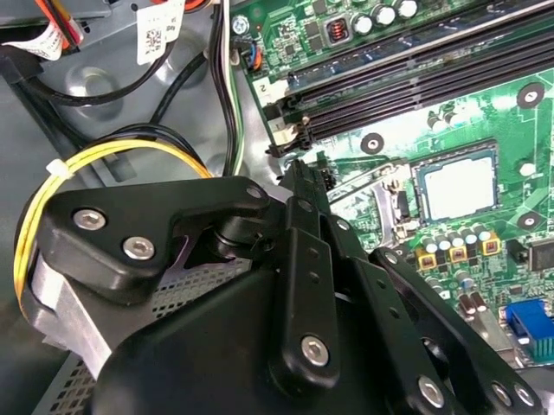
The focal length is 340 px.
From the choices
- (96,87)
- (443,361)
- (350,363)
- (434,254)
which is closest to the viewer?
(350,363)

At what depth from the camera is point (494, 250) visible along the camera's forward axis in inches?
7.87

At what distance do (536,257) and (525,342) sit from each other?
5.9cm

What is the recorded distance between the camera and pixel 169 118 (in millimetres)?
187

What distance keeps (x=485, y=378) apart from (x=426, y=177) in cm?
11.6

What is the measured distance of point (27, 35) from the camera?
4.03 inches

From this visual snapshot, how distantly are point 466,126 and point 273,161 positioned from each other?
0.332 ft

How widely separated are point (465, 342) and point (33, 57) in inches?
6.19

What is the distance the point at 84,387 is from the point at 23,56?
0.378 feet

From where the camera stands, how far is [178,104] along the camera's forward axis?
0.598 ft

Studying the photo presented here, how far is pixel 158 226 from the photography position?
8.1 centimetres

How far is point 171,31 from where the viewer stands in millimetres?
96

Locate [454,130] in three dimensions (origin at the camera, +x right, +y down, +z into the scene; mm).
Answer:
(90, -38, 172)

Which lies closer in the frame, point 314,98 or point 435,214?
point 314,98

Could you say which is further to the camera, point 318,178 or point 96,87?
point 96,87

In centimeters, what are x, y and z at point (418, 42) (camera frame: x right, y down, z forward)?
(5.3, -6.1, 12.8)

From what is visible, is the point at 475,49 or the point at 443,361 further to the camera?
the point at 475,49

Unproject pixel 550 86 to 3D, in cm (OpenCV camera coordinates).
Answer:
(12.9, -5.6, 15.9)

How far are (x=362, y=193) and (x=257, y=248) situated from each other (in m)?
0.098

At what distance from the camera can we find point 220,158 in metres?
0.197

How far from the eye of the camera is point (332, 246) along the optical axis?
0.115 m

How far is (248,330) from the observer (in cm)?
6.9

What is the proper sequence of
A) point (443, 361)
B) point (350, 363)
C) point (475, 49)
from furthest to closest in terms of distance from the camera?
point (475, 49)
point (443, 361)
point (350, 363)
